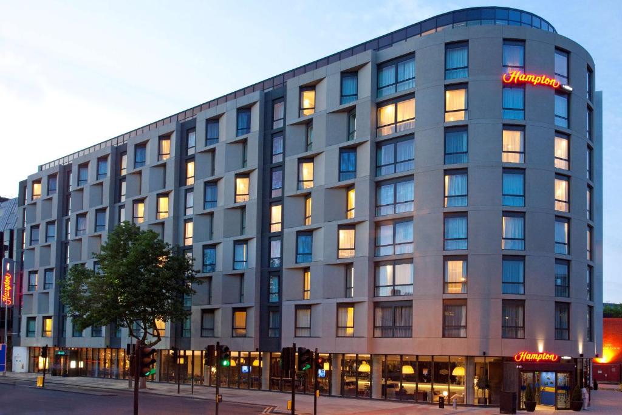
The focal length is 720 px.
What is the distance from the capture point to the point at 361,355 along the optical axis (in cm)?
5484

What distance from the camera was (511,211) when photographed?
49.9 metres

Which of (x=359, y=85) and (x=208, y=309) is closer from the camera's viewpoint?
(x=359, y=85)

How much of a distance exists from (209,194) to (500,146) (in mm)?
30656

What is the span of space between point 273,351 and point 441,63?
91.6ft

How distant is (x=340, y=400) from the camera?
173 feet

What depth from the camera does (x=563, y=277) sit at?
5112cm

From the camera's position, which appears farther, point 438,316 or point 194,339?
point 194,339

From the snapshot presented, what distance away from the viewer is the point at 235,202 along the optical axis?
219 feet

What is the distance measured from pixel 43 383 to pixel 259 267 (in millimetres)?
21925

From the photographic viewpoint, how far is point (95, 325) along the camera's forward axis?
2539 inches

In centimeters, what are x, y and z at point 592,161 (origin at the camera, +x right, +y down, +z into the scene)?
(2169, -351, 5547)

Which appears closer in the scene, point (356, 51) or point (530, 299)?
point (530, 299)

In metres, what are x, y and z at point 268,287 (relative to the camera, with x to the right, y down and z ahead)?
(-3.71, 7.04, 63.25)

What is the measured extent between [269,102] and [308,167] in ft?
28.0

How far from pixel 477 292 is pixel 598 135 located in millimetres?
21934

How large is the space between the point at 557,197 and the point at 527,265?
18.8 ft

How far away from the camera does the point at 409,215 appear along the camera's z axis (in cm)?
5241

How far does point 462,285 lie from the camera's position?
5000 centimetres

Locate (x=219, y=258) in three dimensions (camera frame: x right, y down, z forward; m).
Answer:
(-8.58, 4.79, 67.62)

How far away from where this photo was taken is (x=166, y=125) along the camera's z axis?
75.4 meters
